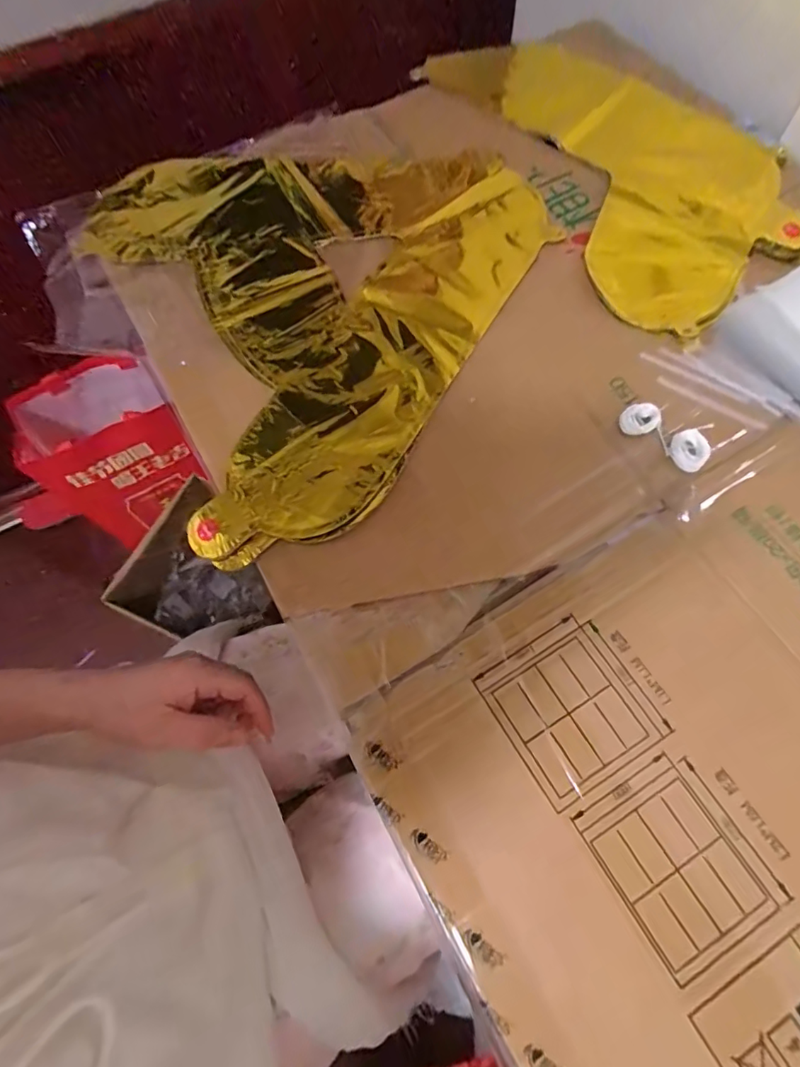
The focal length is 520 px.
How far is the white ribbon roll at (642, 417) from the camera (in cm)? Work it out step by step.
Endpoints: (617, 419), (662, 419)
True span ≈ 3.0 cm
Span in the image = 662 - 617 = 45 px
Depth = focal length · true span / span in the image = 520 · 3.0 / 45 = 34.7 cm
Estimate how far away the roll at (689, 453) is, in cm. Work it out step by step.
Endpoints: (689, 428), (689, 473)
True span ≈ 3.0 cm
Span in the image = 473 - 428 = 45 px
Depth = focal length · true span / span in the image = 520 · 3.0 / 45 = 34.7 cm
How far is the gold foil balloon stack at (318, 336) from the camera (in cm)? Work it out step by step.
Endpoints: (77, 238), (562, 238)
True span ≈ 39.2 cm
Span in the image = 562 - 77 = 485 px
Depth = focal length · true span / span in the image = 520 · 39.2 / 485 = 42.0 cm
